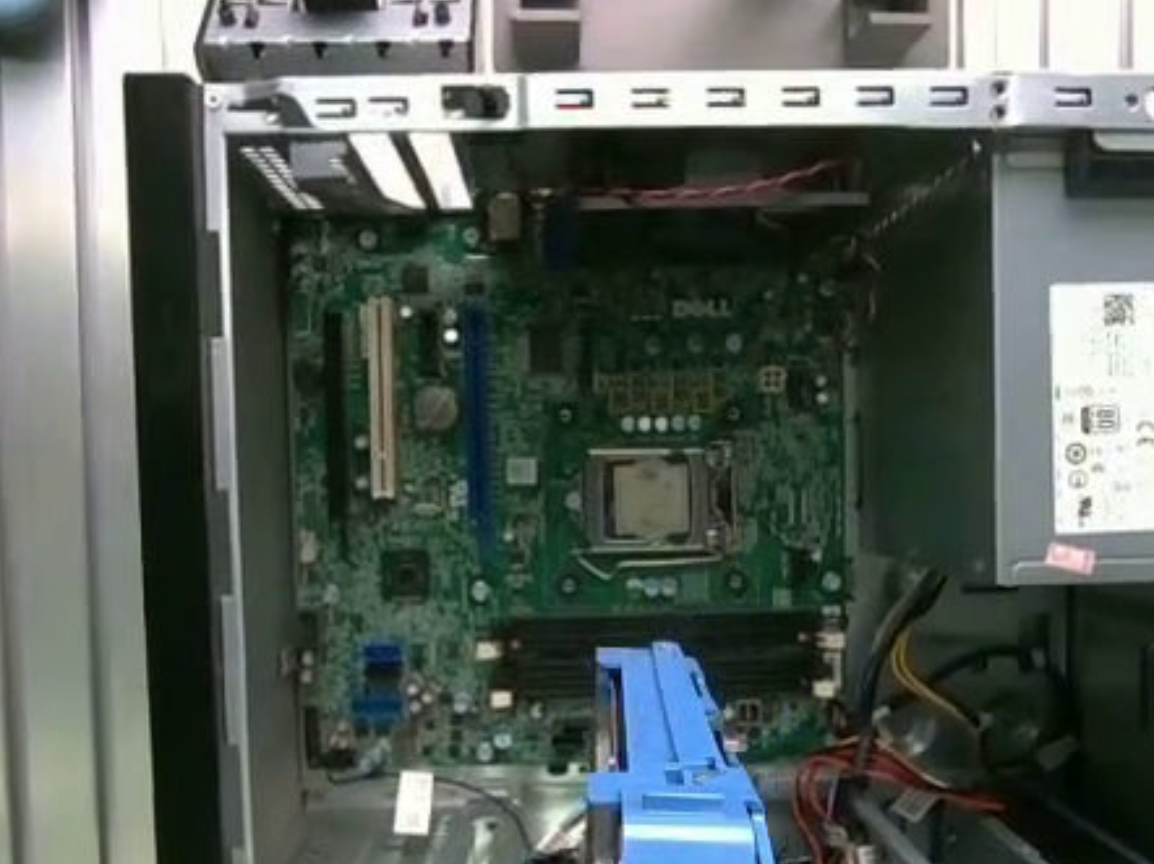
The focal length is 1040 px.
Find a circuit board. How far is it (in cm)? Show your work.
Position in the image: (562, 460)
Edges: (565, 264), (573, 768)
Size in the image = sqrt((573 - 565)**2 + (768 - 264)**2) = 504 px
Physical size ~ 22.3 cm
Depth = focal length * physical size / size in the image = 1040 * 22.3 / 504 = 46.0 cm
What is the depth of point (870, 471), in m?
0.458
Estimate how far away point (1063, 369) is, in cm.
32.0
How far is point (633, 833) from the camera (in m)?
0.134
